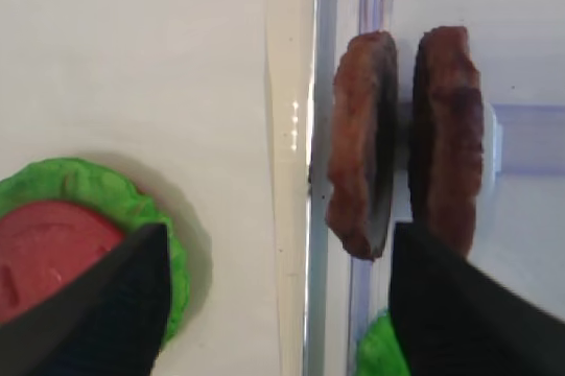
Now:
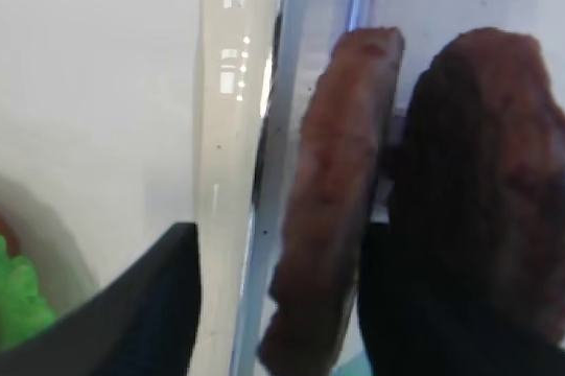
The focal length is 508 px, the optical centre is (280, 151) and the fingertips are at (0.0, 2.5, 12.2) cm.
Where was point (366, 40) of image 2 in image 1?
[367, 35]
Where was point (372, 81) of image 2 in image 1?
[371, 52]
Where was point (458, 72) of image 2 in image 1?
[422, 54]
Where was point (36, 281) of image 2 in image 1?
[172, 230]
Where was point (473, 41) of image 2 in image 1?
[430, 34]
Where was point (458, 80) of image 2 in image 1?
[421, 58]
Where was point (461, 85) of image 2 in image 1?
[422, 61]
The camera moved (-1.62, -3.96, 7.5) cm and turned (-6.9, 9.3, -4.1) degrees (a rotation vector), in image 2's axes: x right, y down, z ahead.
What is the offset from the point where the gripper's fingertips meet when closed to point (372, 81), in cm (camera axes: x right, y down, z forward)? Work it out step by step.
Same point in image 1: (371, 52)
Lens distortion: small
Without the rotation = (371, 52) rotated by (6.9, -9.3, 4.1) degrees = (298, -7)
Parallax in y = -7 - 81 = -88 px
Pixels from centre = -7 - 151 = -158 px
Depth = (focal length · move down - pixels from centre · move ahead) / parallax = (508 · (-3.96) - (-158) · 7.5) / (-88) = (-2011.68 - (-1185)) / (-88) = -826.68 / (-88) = 9.4 cm
Right of the camera = (x - centre x) · depth / focal length = (372 - 280) · 9.4 / 508 = 1.7 cm
Down from the camera = (y - centre y) · depth / focal length = (81 - 151) · 9.4 / 508 = -1.3 cm
From the fingertips = (right, down, depth) - fingertips = (1.7, -1.3, 9.4) - (0.0, 2.5, 12.2) = (1.7, -3.8, -2.8) cm
Between the fingers? no
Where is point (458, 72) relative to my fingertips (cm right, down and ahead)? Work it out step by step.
Same point in image 1: (422, 54)
Lens distortion: small
Without the rotation = (422, 54) rotated by (6.9, -9.3, 4.1) degrees = (348, 1)
Parallax in x = 348 - 458 = -110 px
Pixels from centre = 348 - 280 = 68 px
Depth = (focal length · move right - pixels from centre · move ahead) / parallax = (508 · (-1.62) - 68 · 7.5) / (-110) = (-822.96 - 510) / (-110) = -1332.96 / (-110) = 12.1 cm
Right of the camera = (x - centre x) · depth / focal length = (458 - 280) · 12.1 / 508 = 4.2 cm
Down from the camera = (y - centre y) · depth / focal length = (72 - 151) · 12.1 / 508 = -1.9 cm
From the fingertips = (right, down, depth) - fingertips = (4.2, -1.9, 12.1) - (0.0, 2.5, 12.2) = (4.2, -4.4, -0.1) cm
Between the fingers? no
